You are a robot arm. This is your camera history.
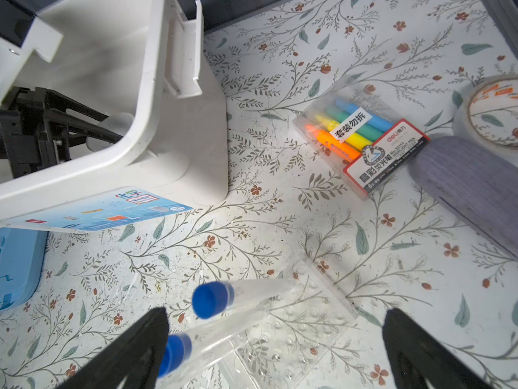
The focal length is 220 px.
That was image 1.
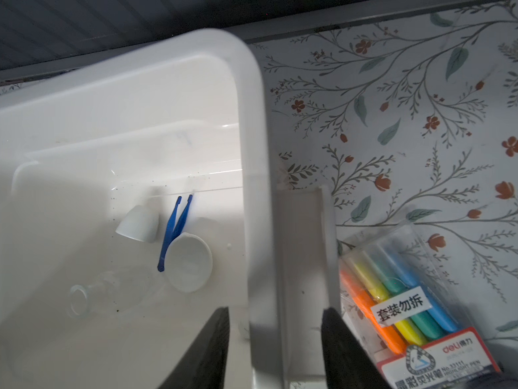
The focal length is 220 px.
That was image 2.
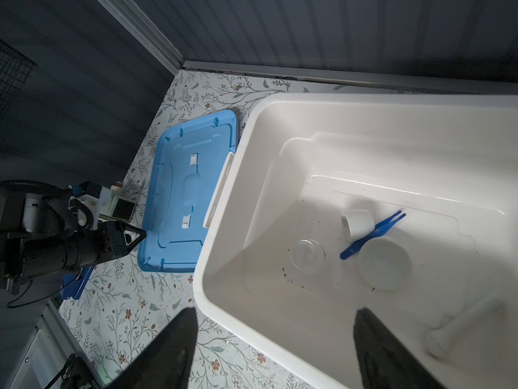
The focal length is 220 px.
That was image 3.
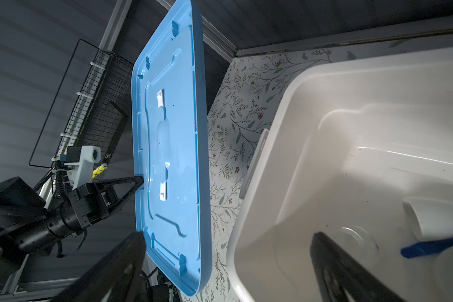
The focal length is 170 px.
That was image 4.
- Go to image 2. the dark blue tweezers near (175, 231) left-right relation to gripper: left
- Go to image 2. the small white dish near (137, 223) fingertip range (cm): 28.8
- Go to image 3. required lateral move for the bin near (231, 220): left
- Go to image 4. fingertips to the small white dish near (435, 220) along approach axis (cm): 6.2
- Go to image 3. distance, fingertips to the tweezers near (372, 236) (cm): 26.2
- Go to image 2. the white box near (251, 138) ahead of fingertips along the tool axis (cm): 3.4
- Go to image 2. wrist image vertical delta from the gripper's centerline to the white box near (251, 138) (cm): up: 6.4
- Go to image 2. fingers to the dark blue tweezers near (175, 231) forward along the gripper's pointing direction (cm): 18.4
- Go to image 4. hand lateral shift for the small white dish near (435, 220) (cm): right: 21.4
